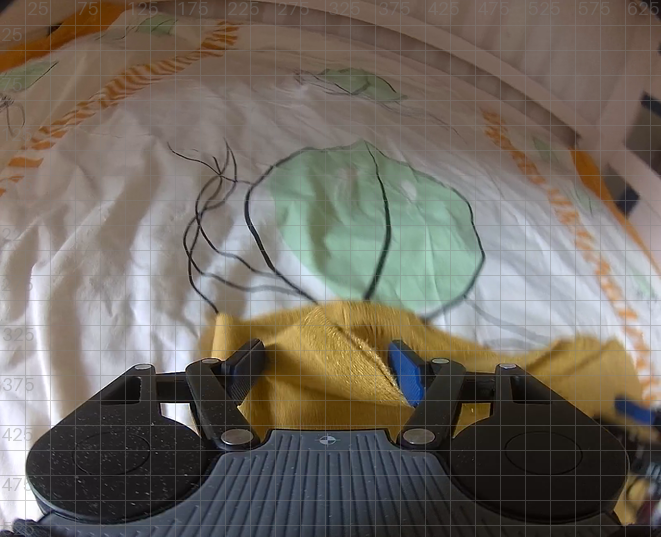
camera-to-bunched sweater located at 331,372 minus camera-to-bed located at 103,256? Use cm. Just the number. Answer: -3.6
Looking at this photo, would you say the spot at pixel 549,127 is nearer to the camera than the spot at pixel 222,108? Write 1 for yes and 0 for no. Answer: 0
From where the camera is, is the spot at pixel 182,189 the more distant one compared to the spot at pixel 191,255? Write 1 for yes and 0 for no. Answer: 1
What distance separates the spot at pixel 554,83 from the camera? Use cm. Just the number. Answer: 71.7
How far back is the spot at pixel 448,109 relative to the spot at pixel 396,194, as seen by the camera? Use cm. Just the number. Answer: 35.0
